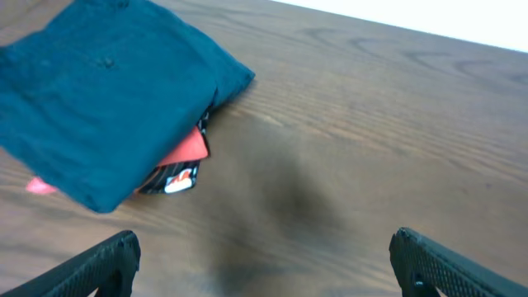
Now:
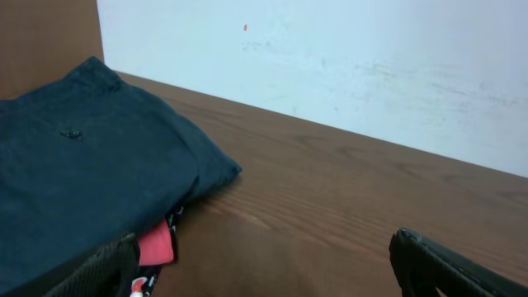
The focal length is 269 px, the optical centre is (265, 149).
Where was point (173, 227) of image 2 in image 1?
[203, 130]
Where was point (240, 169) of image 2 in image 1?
[253, 75]
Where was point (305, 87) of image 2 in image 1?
out of view
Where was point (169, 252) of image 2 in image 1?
[204, 150]
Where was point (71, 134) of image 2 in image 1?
[106, 63]
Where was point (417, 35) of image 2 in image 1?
out of view
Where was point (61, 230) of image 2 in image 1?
[127, 143]
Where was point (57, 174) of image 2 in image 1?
[108, 100]
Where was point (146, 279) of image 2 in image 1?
[190, 170]
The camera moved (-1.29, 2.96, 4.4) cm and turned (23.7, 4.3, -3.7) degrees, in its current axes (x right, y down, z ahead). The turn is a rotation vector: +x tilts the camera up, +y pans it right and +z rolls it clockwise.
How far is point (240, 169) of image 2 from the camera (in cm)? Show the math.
In image 1: (253, 75)
Lens distortion: small
With the camera's turn undone = (253, 75) rotated by (-23.7, -4.3, 3.7) degrees = (234, 187)
Disparity in y = 187 - 169 = 18 px
Pixels from centre = 187 - 149 = 38 px
Depth = (focal length · move down - pixels from centre · move ahead) / disparity = (269 · 2.96 - 38 · 4.4) / 18 = (796.24 - 167.2) / 18 = 629.04 / 18 = 34.9 cm
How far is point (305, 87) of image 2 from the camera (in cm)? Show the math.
In image 1: out of view, so can't triangulate
Depth ≈ 58.0 cm
